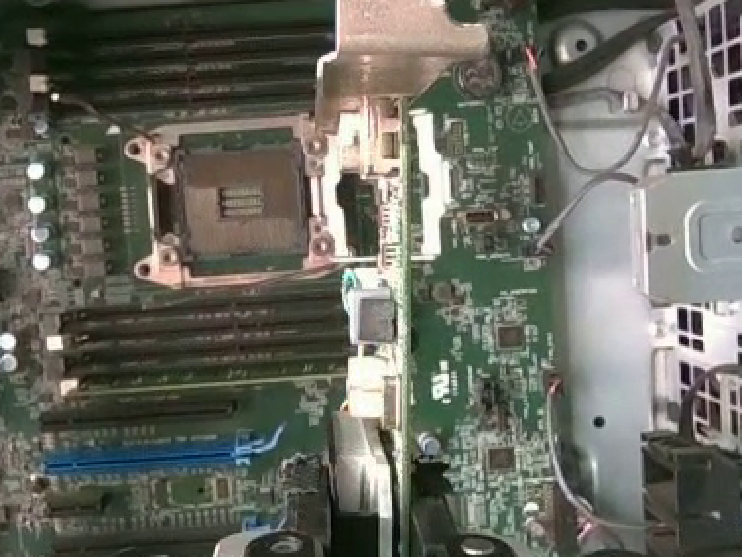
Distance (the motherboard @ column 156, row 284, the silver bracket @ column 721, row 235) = 238 millimeters.
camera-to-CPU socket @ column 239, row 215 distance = 359 millimeters.
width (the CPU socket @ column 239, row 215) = 81 millimeters.
